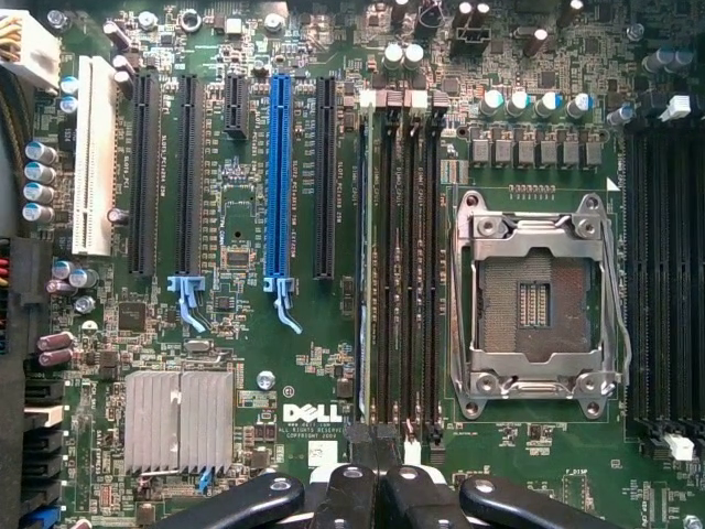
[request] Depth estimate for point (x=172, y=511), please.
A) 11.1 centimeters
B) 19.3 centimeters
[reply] B)
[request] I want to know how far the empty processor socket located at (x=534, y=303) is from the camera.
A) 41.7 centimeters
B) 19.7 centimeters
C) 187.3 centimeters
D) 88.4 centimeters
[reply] B)
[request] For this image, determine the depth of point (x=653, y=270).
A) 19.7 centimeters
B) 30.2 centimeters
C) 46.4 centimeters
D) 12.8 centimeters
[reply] A)
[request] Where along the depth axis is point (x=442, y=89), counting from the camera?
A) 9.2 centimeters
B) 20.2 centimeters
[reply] B)
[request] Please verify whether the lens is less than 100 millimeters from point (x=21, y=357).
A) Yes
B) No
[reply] B)
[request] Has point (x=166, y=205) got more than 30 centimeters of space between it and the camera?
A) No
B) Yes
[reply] A)
